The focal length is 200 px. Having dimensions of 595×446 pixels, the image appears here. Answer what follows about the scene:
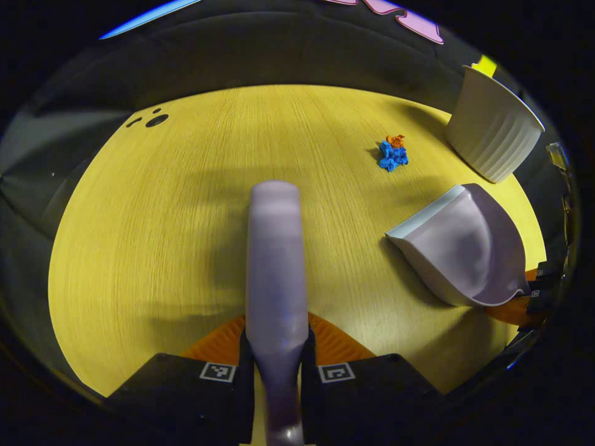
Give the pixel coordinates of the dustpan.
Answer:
(460,245)

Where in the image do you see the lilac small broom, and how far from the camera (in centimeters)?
[275,261], 12.1 centimeters

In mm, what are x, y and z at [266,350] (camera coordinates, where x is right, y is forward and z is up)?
(-15, 92, -84)

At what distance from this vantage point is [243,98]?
325mm

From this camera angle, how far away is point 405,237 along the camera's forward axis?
0.18 m

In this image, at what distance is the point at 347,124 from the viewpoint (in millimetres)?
288

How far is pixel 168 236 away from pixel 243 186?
102mm

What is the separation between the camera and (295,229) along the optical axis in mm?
137

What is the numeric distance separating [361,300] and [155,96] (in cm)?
62.1

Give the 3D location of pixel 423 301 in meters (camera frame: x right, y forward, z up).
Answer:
(0.130, 0.157, -0.088)

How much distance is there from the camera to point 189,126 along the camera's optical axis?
0.27 meters

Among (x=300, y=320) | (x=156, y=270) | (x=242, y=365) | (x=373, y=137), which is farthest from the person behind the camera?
(x=373, y=137)

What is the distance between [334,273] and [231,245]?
0.321 feet

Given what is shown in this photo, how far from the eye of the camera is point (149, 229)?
173mm

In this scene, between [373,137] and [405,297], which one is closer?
[405,297]

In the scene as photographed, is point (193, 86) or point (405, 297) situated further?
point (193, 86)

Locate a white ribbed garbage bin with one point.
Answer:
(491, 134)

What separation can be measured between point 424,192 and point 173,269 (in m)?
0.31

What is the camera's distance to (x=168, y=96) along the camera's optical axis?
1.050ft

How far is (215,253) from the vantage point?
16.8cm

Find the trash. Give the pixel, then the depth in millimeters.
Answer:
(392, 153), 238 millimeters

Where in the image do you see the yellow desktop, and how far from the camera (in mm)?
[157, 236], 170 mm
